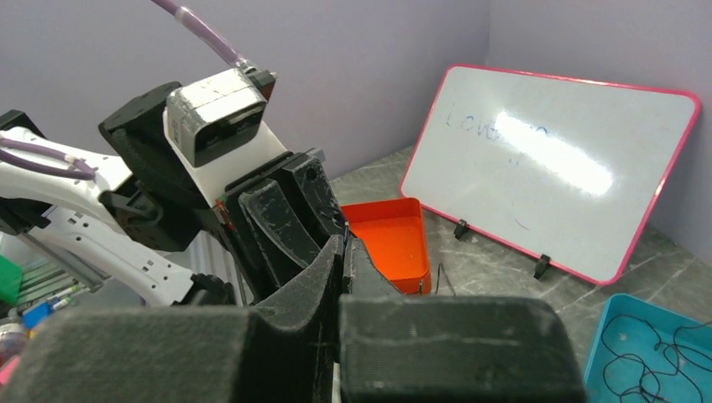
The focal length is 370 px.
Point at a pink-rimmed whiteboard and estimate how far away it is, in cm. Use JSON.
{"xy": [547, 150], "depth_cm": 61.2}
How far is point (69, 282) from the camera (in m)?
0.798
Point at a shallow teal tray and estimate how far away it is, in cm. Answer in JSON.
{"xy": [631, 339], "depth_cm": 51.0}
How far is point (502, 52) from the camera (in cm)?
82.7
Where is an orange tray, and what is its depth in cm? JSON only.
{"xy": [384, 222], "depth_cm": 75.3}
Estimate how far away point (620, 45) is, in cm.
56.9
